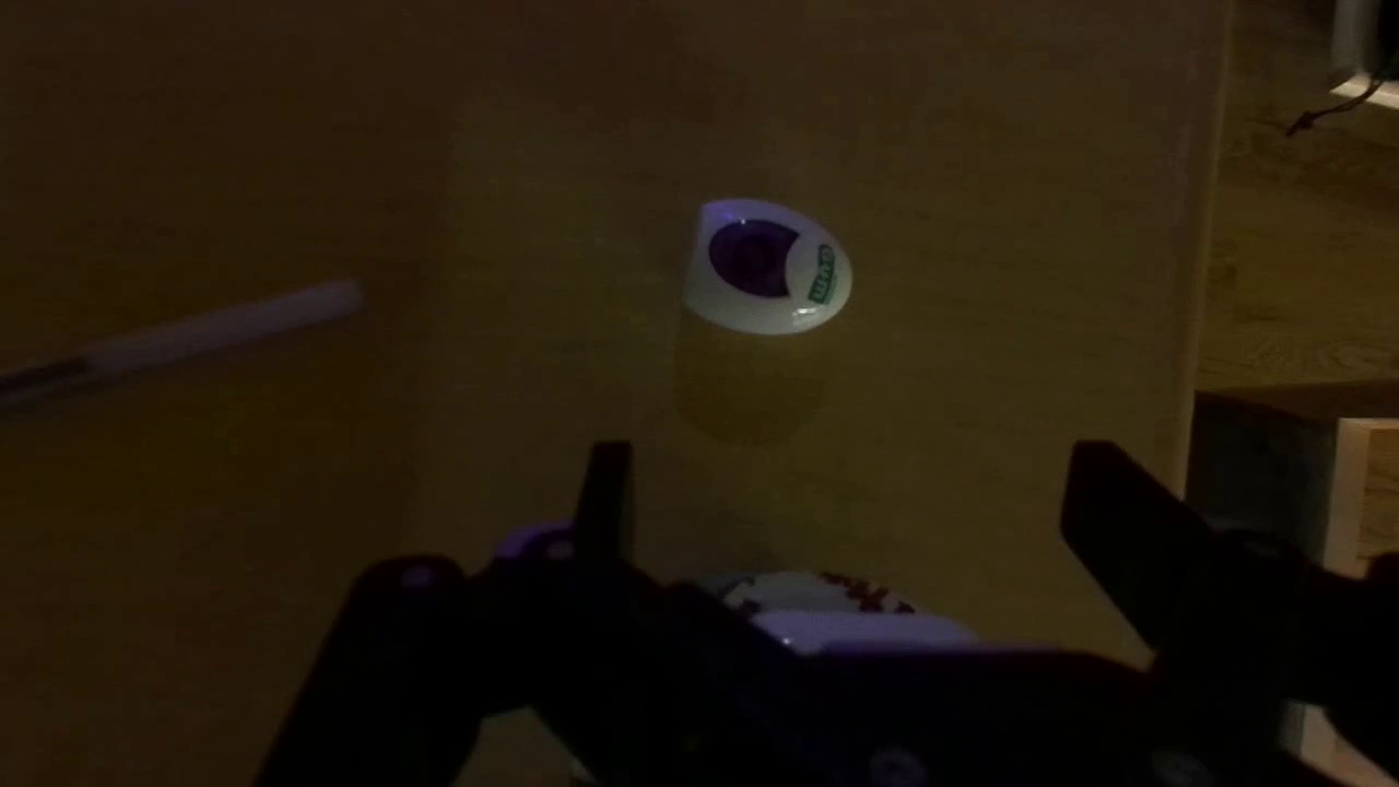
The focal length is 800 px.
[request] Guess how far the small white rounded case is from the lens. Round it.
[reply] 24 cm
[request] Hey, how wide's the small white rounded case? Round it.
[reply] 5 cm
